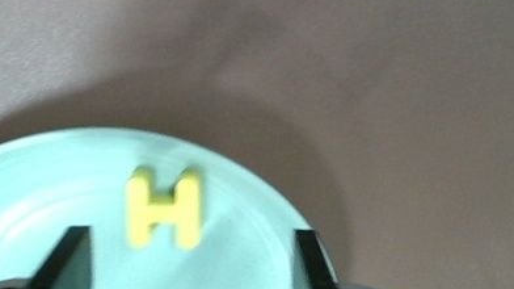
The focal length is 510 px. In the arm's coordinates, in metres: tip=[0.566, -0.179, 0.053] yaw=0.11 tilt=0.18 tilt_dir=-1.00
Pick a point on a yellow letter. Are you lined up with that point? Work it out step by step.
Yellow letter: pixel (148, 208)
Spot straight below the gripper: (190, 202)
Gap right in the picture ≈ -0.016 m
Gap up in the picture ≈ -0.002 m
Picture right, in the arm's axes = (cos(yaw), sin(yaw)) = (cos(0.11), sin(0.11)) = (0.994, 0.110)
Picture up, in the arm's axes = (-sin(yaw), cos(yaw)) = (-0.110, 0.994)
Move = gap right × picture right + gap up × picture up = -0.016 × (0.994, 0.110) + (-0.002) × (-0.110, 0.994) = (-0.016, -0.004) m
Goal = tip + move = (0.566, -0.179) + (-0.016, -0.004) = (0.550, -0.183) m
Distance to move = √((-0.016)² + (-0.004)²) = 0.016 m
Lined up (within 0.02 m)? 0.016 < 0.02, so yes
